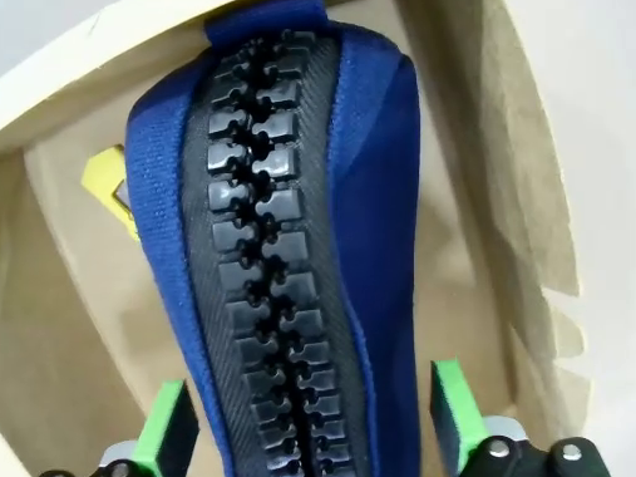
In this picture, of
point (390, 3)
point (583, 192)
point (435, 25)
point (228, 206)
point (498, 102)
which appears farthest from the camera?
point (583, 192)

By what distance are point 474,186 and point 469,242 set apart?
0.099 feet

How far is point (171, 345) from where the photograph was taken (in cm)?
20.1

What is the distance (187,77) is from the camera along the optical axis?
0.321ft

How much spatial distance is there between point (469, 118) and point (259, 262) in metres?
0.10

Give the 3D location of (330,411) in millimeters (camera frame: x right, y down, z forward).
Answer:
(3, 40, 100)

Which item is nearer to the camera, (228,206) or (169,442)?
(228,206)

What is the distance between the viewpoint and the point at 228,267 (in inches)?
3.46

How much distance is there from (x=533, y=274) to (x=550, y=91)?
0.10 m

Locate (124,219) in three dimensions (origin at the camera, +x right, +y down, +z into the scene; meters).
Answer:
(-0.080, -0.009, 0.178)

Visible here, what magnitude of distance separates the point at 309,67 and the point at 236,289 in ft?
0.15

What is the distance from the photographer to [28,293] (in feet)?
0.52

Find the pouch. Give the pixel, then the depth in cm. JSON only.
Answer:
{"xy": [281, 264], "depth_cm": 8.9}

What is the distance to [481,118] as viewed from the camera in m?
0.13

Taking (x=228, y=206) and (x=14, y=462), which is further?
(x=14, y=462)

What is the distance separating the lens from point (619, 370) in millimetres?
208

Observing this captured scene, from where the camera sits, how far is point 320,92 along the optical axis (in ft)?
0.28

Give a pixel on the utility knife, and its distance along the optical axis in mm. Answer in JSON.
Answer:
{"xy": [106, 182], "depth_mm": 174}

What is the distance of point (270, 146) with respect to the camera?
3.42 inches
